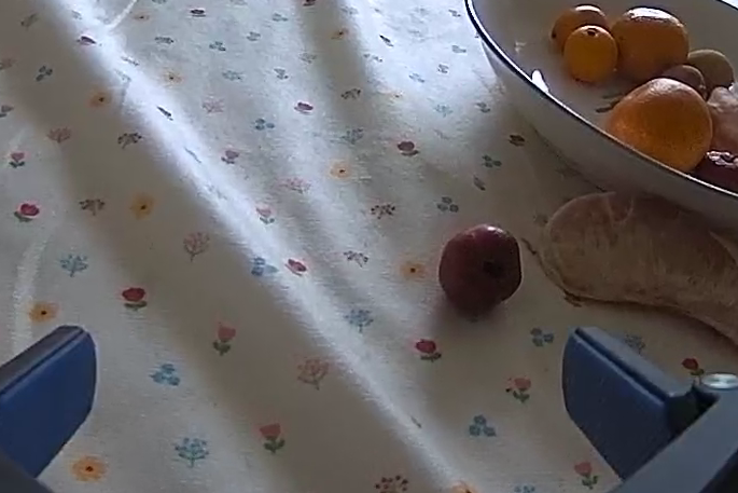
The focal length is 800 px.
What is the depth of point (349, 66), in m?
0.332
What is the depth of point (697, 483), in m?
0.070
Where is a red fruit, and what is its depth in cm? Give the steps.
Position in the image: (481, 269)
Edge pixels: (444, 294), (516, 241)
Size in the image = √((516 - 444)² + (294 - 241)²) = 89 px
Physical size ≈ 2.7 cm
Distance = focal length · physical size / size in the image = 800 · 2.7 / 89 = 24.3 cm
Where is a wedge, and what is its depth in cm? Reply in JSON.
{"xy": [653, 274], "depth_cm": 24.5}
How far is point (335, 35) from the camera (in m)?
0.352
